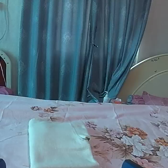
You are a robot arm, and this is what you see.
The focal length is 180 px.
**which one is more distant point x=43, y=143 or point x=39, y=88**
point x=39, y=88

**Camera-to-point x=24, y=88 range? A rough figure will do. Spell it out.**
six feet

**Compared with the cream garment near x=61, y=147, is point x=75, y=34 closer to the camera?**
no

